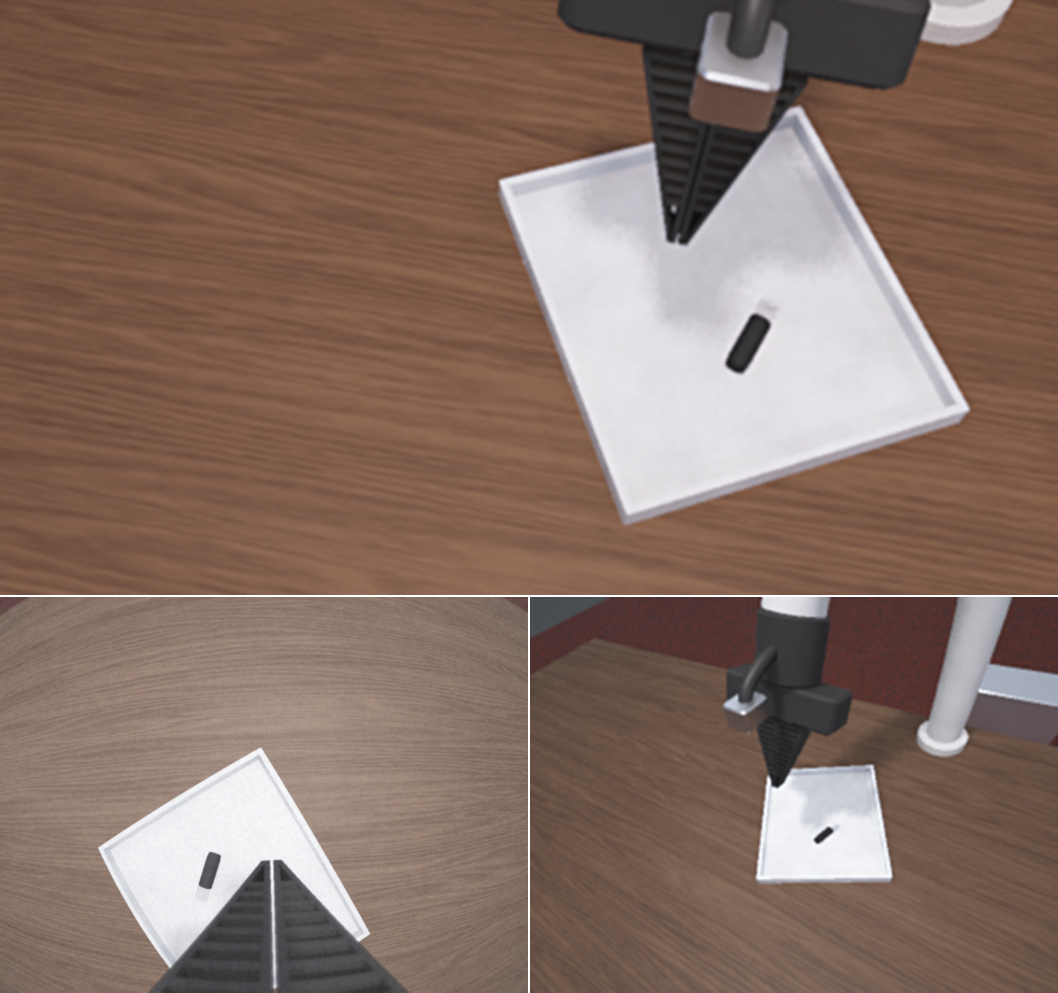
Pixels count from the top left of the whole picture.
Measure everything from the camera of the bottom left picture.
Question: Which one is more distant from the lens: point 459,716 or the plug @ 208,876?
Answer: Point 459,716.

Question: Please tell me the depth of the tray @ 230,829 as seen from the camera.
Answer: About 25.2 centimeters.

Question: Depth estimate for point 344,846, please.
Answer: About 25.5 centimeters.

